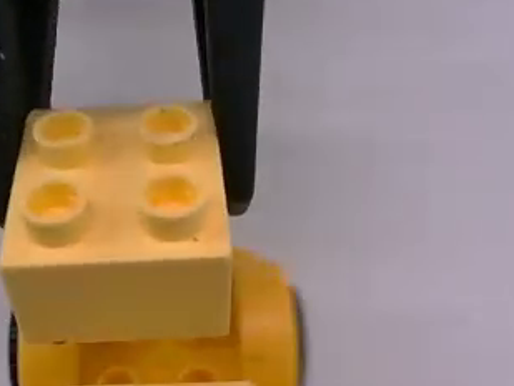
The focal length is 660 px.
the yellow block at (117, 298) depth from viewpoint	9.4 centimetres.
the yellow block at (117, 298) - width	3.2 centimetres.
